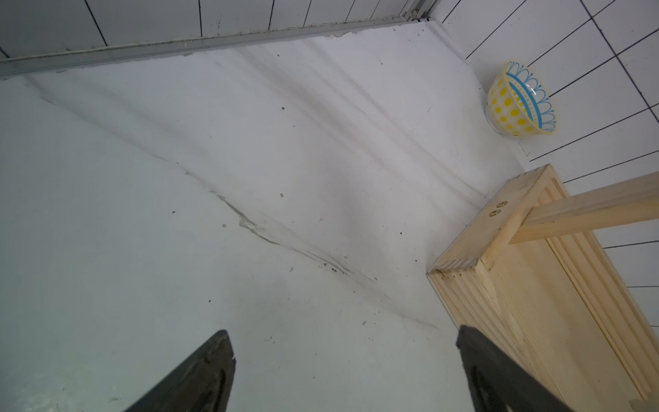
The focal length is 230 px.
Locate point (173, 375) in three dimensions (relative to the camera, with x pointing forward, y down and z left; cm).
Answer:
(6.9, 4.7, 4.9)

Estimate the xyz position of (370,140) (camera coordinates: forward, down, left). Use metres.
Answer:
(0.244, -0.065, -0.034)

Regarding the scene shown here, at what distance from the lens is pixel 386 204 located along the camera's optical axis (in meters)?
0.227

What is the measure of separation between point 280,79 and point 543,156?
398mm

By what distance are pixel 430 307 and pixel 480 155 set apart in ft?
0.750

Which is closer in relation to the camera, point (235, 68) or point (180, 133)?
point (180, 133)

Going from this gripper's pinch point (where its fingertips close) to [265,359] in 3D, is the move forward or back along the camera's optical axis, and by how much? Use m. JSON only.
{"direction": "forward", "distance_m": 0.055}

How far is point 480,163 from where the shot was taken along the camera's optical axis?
325mm

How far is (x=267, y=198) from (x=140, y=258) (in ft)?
0.273

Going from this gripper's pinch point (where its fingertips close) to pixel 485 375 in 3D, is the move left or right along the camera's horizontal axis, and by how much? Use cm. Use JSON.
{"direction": "right", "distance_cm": 4.8}

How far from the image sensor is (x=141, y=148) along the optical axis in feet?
0.502

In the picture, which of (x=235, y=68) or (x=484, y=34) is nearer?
(x=235, y=68)

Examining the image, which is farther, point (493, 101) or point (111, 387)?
point (493, 101)

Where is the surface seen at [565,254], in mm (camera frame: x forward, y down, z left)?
(277, 53, -273)

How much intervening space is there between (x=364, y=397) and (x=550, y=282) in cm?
28.5

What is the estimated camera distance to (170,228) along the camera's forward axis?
148 millimetres

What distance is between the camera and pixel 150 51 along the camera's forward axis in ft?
0.572

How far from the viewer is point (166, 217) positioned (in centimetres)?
14.8

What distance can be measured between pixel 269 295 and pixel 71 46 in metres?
0.204

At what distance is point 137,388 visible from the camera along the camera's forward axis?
4.82 inches

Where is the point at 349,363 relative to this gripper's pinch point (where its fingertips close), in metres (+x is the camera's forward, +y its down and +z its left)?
(0.077, 0.059, -0.008)

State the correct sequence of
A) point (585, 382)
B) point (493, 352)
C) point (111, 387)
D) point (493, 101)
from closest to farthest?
point (493, 352), point (111, 387), point (585, 382), point (493, 101)

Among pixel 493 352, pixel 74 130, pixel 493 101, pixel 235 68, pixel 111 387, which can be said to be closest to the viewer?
pixel 493 352

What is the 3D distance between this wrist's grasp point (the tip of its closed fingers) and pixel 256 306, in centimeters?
8.4

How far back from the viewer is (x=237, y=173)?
17.5 cm

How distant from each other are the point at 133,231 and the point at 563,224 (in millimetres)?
326

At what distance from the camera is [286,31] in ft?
0.786
